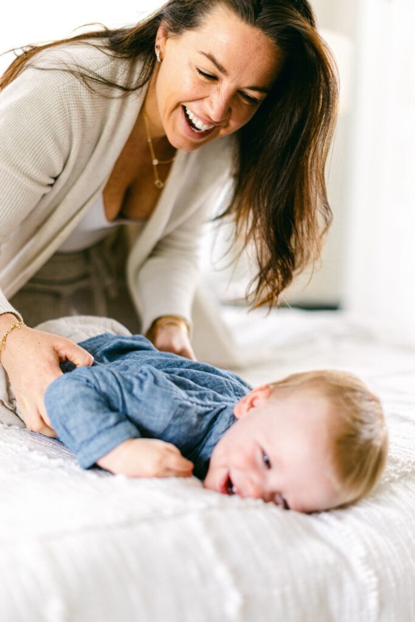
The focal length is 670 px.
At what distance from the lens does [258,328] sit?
2.23 metres

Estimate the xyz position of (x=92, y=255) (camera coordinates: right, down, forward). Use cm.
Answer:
(-29, -14, 167)

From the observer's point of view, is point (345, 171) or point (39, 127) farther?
point (345, 171)

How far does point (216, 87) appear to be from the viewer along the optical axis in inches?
45.7

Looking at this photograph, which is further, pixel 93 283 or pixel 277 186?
pixel 93 283

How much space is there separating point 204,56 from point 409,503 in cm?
78

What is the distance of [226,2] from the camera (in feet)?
3.69

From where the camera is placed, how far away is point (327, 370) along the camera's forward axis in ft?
2.80

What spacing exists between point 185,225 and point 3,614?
1228mm

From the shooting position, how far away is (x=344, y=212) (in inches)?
129

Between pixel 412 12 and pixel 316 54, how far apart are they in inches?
61.2

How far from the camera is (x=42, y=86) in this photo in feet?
3.79

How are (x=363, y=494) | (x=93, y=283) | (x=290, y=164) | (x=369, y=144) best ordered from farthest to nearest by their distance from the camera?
(x=369, y=144) > (x=93, y=283) > (x=290, y=164) > (x=363, y=494)

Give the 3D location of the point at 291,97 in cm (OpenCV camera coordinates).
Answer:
(16, -41, 128)

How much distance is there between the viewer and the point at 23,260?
4.48 ft

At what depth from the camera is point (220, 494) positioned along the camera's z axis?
2.55 ft

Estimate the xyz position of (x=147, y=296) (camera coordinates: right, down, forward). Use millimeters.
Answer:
(-144, -34, 1592)

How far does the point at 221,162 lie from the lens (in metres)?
1.55

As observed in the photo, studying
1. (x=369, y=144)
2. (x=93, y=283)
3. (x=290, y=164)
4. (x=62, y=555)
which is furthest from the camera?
(x=369, y=144)

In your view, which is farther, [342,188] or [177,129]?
[342,188]

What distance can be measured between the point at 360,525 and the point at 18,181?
0.79 m

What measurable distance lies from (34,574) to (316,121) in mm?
1003

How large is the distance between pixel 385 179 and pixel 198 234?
1247mm
